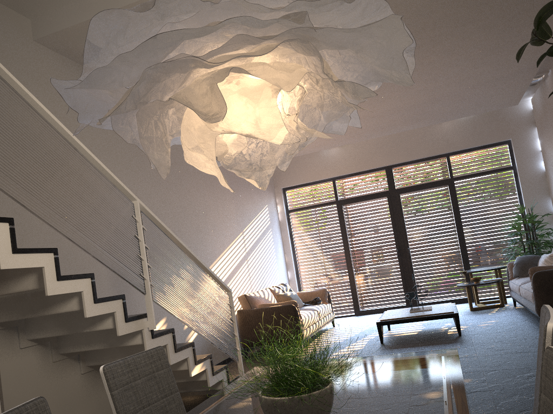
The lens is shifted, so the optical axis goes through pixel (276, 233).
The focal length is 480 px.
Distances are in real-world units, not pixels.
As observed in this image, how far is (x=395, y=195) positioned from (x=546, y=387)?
28.7 ft

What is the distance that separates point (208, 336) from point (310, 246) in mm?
6009

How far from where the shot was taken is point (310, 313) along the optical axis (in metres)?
7.39

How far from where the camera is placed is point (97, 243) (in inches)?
125

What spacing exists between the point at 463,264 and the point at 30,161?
819 centimetres

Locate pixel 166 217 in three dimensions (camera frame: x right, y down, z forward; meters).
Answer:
(-1.35, -0.19, 5.89)

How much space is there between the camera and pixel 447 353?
6.86 ft

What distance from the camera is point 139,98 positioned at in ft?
4.36

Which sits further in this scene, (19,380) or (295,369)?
(19,380)

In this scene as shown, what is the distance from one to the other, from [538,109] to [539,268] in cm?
393

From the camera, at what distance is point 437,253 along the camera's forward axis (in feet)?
30.8

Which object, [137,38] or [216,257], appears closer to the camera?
[137,38]

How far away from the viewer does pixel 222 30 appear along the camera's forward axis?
1287mm

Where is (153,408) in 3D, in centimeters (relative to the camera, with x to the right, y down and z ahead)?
(-54, 77, 211)

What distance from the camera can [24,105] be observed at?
2.78 meters

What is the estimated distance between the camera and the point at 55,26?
13.7 ft

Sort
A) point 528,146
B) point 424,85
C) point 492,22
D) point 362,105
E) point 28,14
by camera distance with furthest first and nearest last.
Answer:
point 528,146
point 362,105
point 424,85
point 492,22
point 28,14

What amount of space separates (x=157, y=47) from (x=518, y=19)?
5171 mm

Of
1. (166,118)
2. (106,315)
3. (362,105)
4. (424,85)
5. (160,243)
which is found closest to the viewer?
(166,118)

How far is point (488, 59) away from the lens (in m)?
6.11

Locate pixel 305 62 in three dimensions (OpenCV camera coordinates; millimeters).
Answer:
(93, -541, 1515)

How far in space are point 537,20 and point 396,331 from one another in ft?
15.3

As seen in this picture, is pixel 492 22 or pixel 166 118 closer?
pixel 166 118
